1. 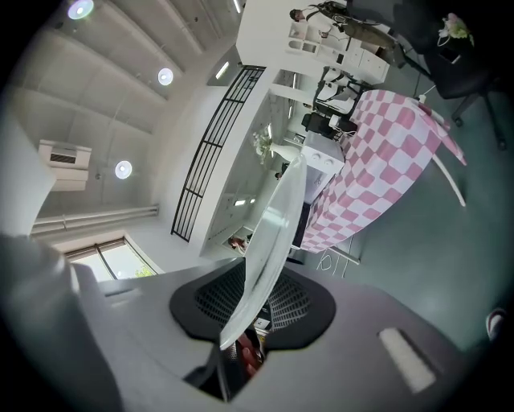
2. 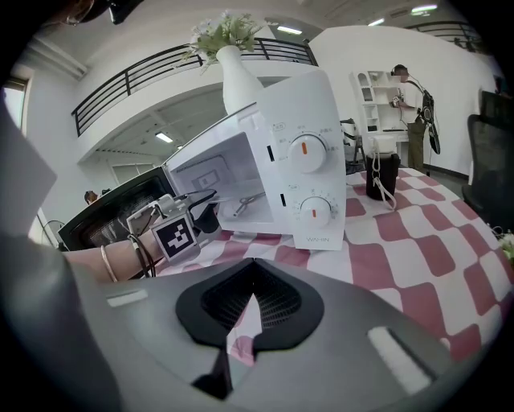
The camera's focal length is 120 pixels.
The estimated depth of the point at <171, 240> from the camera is 14 centimeters.
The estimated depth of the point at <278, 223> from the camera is 23 centimeters.
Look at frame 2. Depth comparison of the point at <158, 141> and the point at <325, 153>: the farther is the point at <158, 141>.
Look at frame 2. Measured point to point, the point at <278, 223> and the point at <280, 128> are 17 centimeters apart.
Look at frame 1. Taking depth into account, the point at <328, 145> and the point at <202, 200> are 317 centimeters apart.
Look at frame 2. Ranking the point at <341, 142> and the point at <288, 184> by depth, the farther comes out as the point at <288, 184>.
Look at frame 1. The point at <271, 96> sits 289 centimeters from the camera.
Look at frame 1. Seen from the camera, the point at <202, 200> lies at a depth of 313 centimeters.
